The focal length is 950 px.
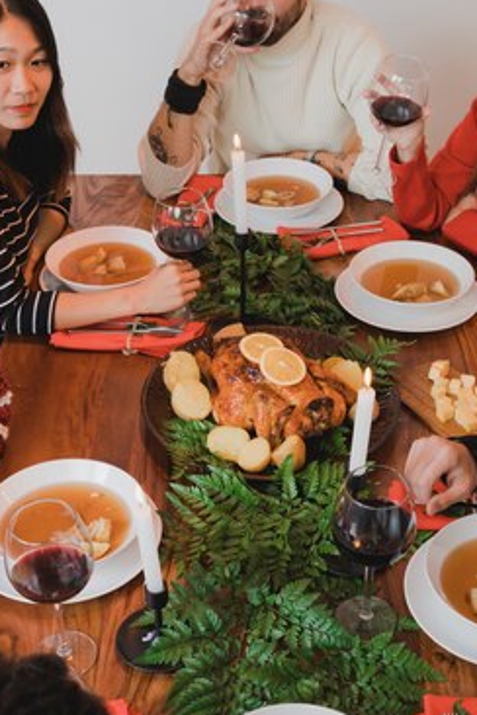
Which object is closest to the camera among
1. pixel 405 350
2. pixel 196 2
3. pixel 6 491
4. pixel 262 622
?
pixel 262 622

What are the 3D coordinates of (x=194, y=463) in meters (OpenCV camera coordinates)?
(-0.07, 0.16, 1.43)

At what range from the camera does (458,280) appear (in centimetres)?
193

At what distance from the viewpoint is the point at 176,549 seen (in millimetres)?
1318

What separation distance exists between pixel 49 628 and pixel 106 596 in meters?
0.09

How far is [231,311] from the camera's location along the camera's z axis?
1.82 m

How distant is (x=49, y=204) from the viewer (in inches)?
87.1

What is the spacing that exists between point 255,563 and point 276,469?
17cm

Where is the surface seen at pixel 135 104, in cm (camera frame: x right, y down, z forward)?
(-39, -95, 366)

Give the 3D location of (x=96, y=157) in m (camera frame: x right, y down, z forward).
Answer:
(-0.56, -0.79, 3.81)

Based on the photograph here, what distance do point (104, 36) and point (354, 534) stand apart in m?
2.80

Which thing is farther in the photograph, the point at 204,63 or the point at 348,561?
the point at 204,63

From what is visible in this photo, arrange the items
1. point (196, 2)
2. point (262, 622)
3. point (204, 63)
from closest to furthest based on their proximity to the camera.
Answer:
point (262, 622) < point (204, 63) < point (196, 2)

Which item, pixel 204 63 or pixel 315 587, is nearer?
pixel 315 587

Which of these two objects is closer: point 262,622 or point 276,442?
point 262,622

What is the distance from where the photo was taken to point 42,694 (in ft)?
2.53

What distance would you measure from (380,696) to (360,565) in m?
0.18

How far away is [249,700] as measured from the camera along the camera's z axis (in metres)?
1.10

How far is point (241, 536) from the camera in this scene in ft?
4.24

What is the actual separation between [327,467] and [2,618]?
1.62 ft

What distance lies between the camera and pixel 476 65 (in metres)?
3.50

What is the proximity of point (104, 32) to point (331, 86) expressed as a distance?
127cm

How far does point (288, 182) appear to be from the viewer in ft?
7.43
